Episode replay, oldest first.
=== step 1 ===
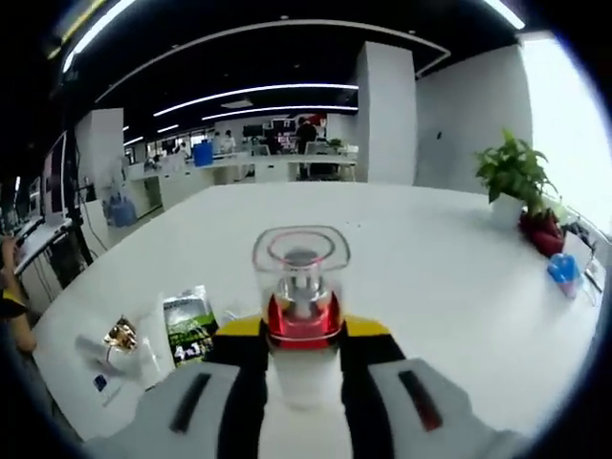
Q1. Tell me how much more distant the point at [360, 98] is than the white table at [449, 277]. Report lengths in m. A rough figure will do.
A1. 2.1 m

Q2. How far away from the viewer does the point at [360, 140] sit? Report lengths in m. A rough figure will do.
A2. 2.6 m

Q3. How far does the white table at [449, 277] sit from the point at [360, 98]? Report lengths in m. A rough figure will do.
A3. 2.9 m

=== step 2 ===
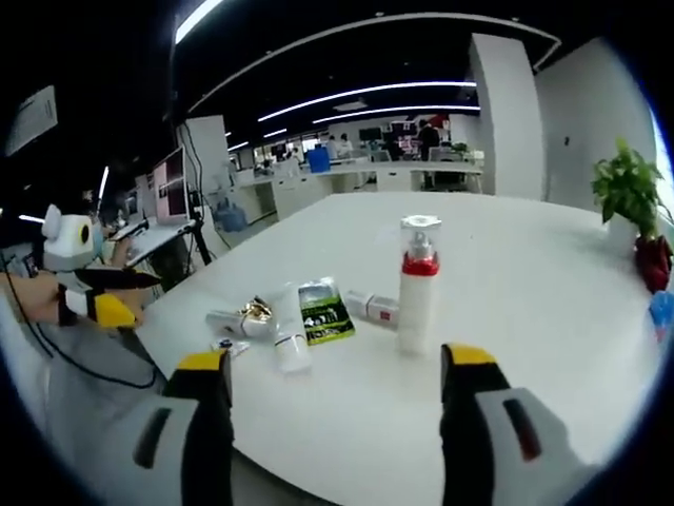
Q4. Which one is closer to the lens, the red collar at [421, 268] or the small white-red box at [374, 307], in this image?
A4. the red collar

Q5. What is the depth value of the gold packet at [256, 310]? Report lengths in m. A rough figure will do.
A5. 0.4 m

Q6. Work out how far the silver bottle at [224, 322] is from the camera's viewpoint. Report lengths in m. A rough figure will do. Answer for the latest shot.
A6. 0.3 m

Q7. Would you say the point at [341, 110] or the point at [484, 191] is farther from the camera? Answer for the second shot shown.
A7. the point at [341, 110]

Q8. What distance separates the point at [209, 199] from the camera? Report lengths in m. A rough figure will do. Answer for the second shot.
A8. 3.8 m

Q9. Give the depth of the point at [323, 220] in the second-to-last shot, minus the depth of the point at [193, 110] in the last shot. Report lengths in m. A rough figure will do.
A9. -2.6 m

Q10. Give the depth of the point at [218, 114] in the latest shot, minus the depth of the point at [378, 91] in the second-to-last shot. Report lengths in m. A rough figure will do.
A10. 1.8 m

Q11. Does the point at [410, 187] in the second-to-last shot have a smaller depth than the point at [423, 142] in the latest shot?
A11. yes

